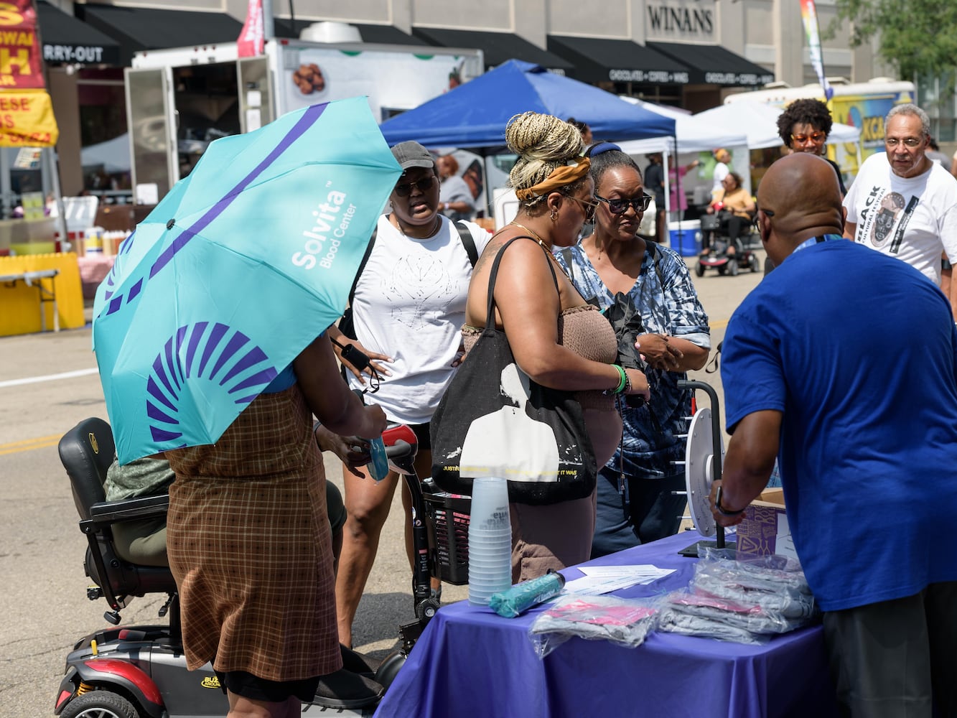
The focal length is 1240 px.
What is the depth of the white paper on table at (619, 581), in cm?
332.0
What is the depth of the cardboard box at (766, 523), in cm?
337.5
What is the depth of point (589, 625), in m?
2.904
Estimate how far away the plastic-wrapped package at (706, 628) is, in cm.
284.0
